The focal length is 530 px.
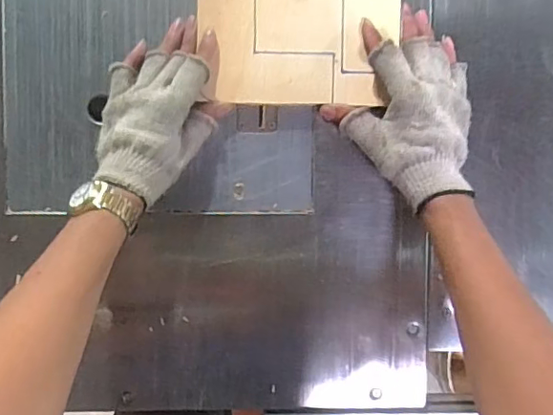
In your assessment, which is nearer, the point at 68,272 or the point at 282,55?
the point at 68,272

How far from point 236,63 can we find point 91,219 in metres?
0.20

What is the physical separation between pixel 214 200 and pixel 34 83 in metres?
0.20

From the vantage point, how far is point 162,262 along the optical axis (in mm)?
507

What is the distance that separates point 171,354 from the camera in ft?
1.67

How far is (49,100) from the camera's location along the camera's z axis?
0.49m

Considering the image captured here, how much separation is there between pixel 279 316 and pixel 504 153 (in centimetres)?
26.9

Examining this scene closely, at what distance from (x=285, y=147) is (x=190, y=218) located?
0.11 m

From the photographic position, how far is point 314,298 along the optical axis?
1.709 feet

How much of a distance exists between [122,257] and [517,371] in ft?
1.13

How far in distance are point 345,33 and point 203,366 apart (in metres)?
0.34

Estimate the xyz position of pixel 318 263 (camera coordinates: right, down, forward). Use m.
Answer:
(0.039, 0.054, 0.520)

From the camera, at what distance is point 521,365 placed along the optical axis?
0.37 metres

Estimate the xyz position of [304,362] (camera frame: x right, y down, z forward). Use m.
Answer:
(0.026, 0.152, 0.524)

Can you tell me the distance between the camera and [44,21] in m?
0.48

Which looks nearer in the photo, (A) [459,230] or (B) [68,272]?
(B) [68,272]

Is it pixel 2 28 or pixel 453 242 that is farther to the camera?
pixel 2 28

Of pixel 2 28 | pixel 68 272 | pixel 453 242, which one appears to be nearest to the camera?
pixel 68 272

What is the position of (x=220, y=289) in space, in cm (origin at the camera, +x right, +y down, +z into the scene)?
(-5.6, 7.9, 51.5)

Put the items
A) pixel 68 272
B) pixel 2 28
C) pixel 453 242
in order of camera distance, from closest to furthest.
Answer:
pixel 68 272
pixel 453 242
pixel 2 28

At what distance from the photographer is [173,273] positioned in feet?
1.67

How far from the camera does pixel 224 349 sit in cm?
51.6

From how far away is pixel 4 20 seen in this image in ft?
1.58
